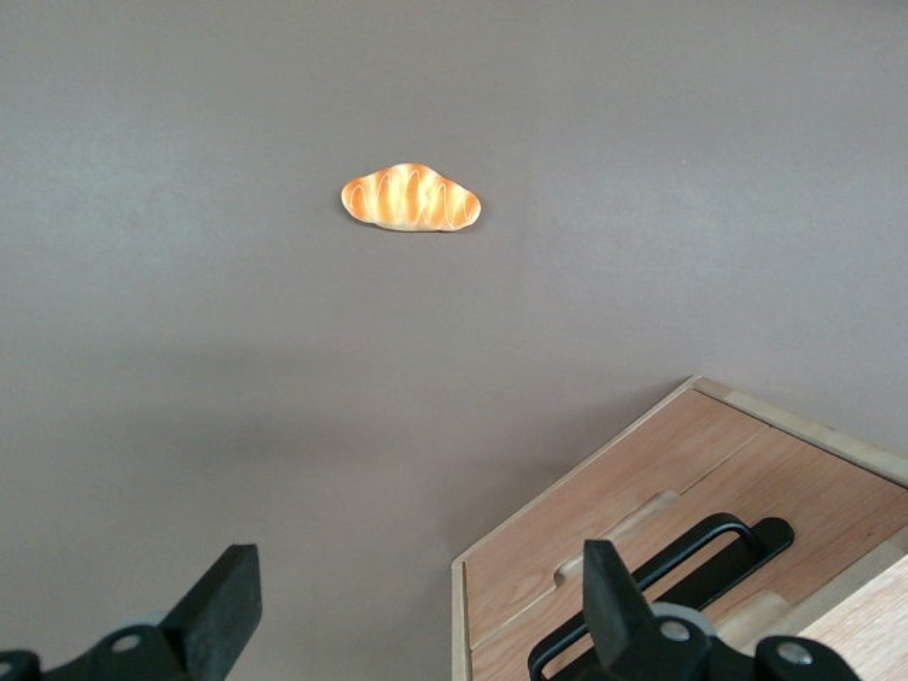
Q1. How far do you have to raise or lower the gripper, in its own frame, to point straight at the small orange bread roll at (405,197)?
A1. Go 0.134m up.

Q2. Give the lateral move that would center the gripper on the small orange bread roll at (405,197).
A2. About 0.037m to the left, I think.

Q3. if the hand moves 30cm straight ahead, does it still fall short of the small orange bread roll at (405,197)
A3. yes

